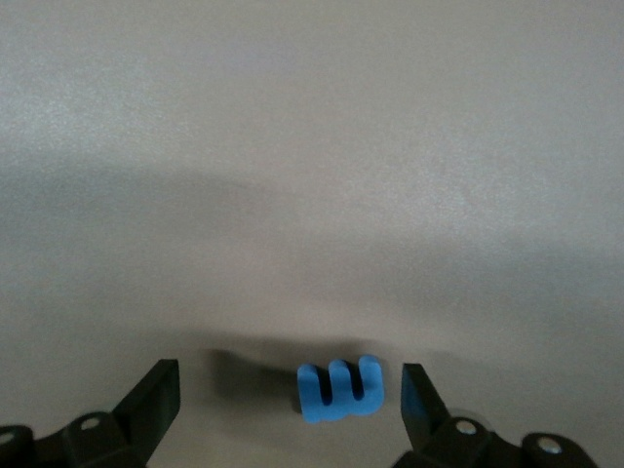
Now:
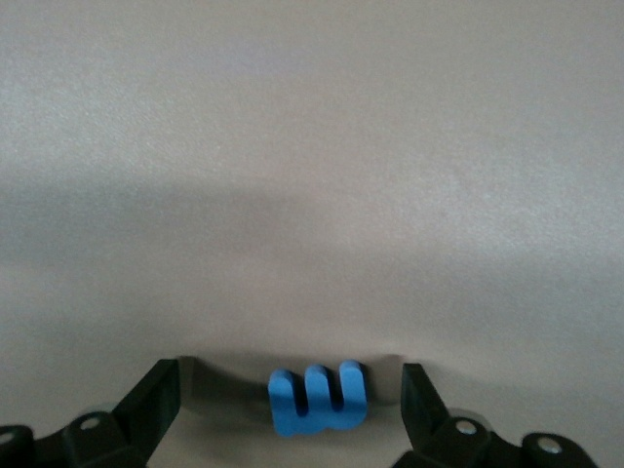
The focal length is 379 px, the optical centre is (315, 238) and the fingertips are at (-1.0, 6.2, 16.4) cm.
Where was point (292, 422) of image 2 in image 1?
[317, 410]
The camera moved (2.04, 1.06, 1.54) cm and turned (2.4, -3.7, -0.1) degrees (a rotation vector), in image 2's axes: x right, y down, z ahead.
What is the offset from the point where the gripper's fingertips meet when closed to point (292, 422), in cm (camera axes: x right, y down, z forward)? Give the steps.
Match in image 1: (317, 410)
Lens distortion: small
With the camera's turn undone = (317, 410) rotated by (-2.4, 3.7, 0.1) degrees = (341, 430)
Parallax in x = 341 - 292 = 49 px
Pixels from centre = 341 - 315 = 26 px
Depth = (focal length * move right - pixels from centre * move ahead) / parallax = (379 * 2.04 - 26 * 1.54) / 49 = (773.16 - 40.04) / 49 = 733.12 / 49 = 15.0 cm
Right of the camera = (x - centre x) * depth / focal length = (292 - 315) * 15.0 / 379 = -0.9 cm
Down from the camera = (y - centre y) * depth / focal length = (422 - 238) * 15.0 / 379 = 7.3 cm
Offset = (right, down, depth) - fingertips = (-0.9, 7.3, 15.0) - (-1.0, 6.2, 16.4) = (0.1, 1.1, -1.4) cm
Is that point where the fingertips would close? maybe
